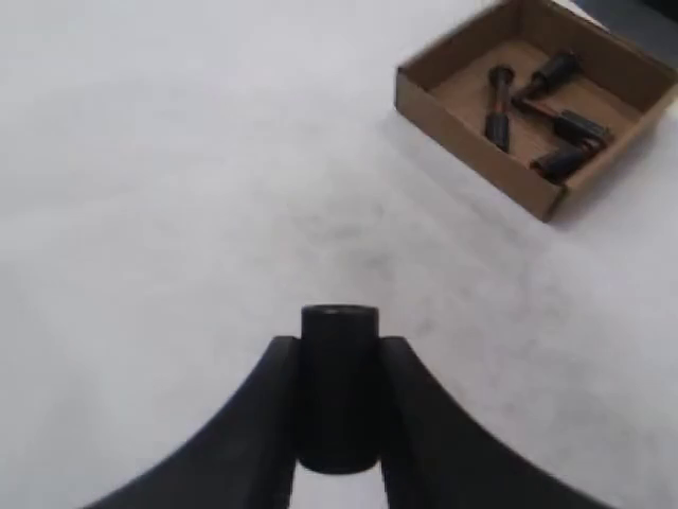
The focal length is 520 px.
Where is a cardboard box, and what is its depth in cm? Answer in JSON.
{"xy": [625, 89], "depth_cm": 42.9}
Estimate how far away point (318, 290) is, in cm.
33.9
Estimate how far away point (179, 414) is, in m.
0.29
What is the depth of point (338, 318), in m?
0.11
